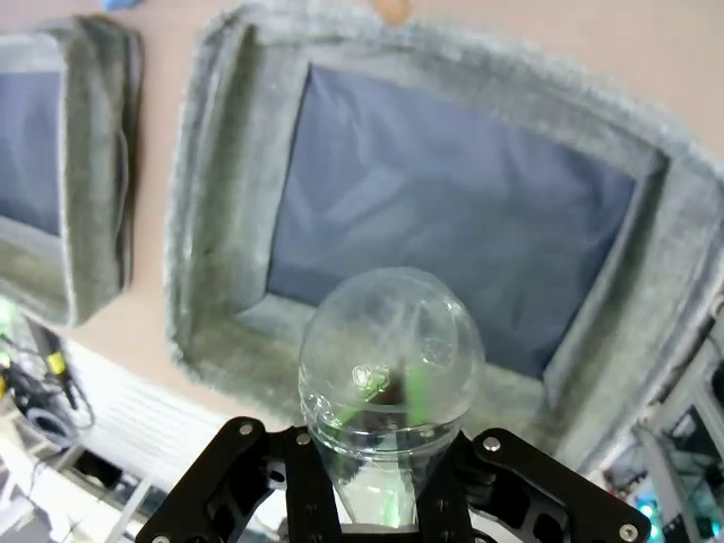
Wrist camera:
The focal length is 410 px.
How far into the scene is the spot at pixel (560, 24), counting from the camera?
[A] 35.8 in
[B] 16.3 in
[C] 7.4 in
[C] 7.4 in
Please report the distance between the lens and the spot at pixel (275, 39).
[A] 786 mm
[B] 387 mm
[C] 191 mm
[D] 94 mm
[C] 191 mm
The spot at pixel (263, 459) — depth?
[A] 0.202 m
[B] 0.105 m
[B] 0.105 m
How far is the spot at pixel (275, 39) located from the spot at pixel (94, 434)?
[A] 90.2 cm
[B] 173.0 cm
[A] 90.2 cm
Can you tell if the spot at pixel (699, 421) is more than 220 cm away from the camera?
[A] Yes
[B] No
[B] No
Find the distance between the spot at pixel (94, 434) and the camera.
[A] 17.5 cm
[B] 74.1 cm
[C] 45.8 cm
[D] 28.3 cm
[B] 74.1 cm
